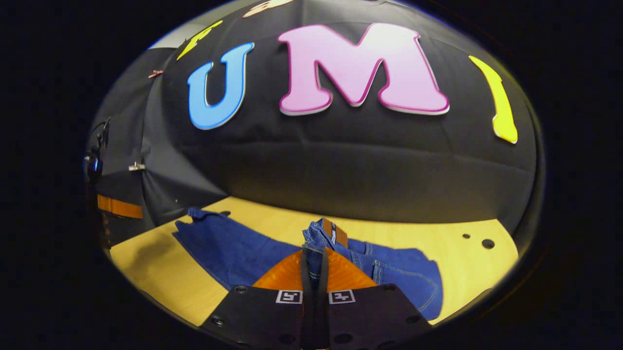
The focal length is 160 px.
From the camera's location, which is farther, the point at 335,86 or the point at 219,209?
the point at 219,209

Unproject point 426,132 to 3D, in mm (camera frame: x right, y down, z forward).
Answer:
(249, -115, 262)

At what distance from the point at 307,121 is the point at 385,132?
0.18m

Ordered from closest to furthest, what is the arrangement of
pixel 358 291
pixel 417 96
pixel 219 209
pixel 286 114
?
pixel 358 291, pixel 417 96, pixel 286 114, pixel 219 209

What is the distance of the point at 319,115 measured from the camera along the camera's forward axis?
325 mm

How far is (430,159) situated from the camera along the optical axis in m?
0.28

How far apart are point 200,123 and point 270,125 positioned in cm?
30.5

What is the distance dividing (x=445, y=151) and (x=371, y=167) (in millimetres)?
194

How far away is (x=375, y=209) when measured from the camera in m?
0.40

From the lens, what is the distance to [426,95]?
0.22 m

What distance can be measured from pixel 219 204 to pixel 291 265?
58.4 cm

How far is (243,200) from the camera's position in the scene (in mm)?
583

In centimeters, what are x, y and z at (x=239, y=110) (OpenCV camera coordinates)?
(-20.5, -22.0, 36.8)

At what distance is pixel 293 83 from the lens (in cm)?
30.1

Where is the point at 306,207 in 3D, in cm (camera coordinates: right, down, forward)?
(-1.8, 10.0, 47.7)

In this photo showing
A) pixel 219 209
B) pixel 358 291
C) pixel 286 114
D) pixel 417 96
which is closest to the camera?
pixel 358 291

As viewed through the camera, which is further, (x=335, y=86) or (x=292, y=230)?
(x=292, y=230)

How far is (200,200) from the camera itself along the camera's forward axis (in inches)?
25.24

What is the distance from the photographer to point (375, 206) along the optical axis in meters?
0.39

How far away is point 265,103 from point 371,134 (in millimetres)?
274

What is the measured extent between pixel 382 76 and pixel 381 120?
0.388ft

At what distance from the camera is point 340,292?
62 millimetres

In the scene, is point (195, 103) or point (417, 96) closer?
point (417, 96)
